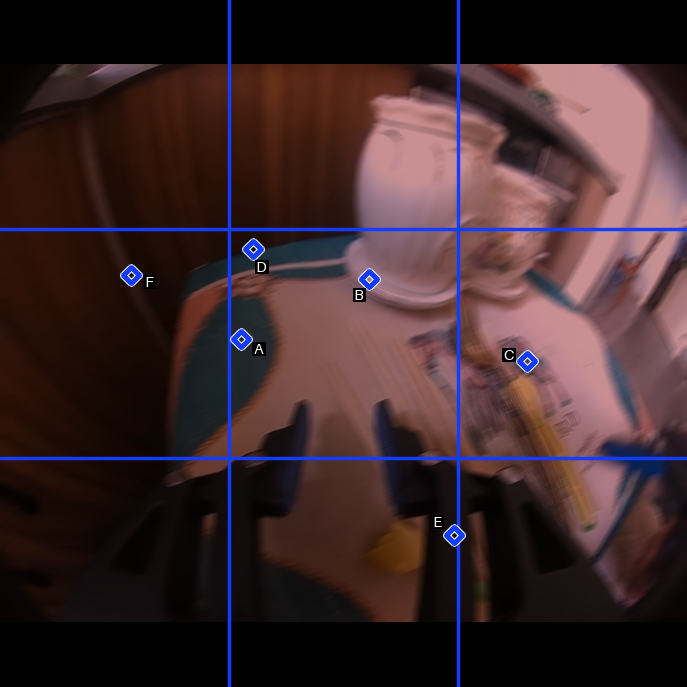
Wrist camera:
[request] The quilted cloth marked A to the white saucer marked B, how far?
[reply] They're about 3.9 inches apart.
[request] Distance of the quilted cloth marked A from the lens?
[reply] 6.6 inches.
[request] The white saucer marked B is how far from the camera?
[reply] About 7.4 inches.
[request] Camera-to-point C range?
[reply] It's about 7.0 inches away.
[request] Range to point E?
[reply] About 1.7 inches.
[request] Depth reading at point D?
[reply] About 15.4 inches from the camera.
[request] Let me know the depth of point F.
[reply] The depth is 12.8 inches.
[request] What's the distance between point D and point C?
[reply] Roughly 15.8 inches.
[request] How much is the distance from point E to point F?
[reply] About 19.4 inches.
